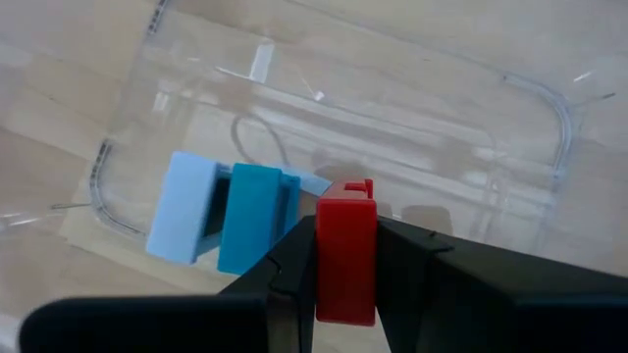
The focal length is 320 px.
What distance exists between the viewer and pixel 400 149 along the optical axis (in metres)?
0.161

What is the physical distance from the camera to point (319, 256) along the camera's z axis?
8.5 centimetres

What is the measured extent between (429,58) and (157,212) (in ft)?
0.473

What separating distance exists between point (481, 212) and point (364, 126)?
72mm

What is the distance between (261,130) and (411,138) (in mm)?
77

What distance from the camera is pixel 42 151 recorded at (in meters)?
0.176

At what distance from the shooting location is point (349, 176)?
162 mm

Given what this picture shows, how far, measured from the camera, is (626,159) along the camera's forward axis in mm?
153

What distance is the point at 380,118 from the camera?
16.3 cm

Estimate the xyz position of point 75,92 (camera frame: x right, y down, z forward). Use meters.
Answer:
(-0.133, -0.046, 0.176)

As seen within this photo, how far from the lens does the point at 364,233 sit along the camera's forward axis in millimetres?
85

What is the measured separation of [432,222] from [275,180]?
3.73 inches

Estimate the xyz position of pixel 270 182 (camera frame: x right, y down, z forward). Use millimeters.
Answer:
(-13, 2, 100)

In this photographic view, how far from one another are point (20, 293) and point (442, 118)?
0.244 meters

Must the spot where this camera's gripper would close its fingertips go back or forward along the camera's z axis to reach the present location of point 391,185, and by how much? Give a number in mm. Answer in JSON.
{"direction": "forward", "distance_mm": 52}

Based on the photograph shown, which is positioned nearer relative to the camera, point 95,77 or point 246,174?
point 246,174

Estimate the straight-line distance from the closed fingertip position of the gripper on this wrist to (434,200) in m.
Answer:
0.071

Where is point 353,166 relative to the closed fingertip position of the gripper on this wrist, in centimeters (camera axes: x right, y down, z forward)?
(1.0, -2.3, 5.3)

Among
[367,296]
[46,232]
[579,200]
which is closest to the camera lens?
[367,296]

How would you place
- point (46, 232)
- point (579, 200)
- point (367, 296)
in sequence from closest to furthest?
point (367, 296)
point (579, 200)
point (46, 232)

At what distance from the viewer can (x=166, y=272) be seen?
168mm

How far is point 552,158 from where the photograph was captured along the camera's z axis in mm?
155

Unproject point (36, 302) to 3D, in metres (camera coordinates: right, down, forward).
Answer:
(-0.150, 0.069, 0.172)

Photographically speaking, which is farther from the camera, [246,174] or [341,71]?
[341,71]

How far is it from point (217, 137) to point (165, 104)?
0.114 ft

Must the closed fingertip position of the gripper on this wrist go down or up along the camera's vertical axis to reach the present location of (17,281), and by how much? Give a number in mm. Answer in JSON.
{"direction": "down", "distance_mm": 40}
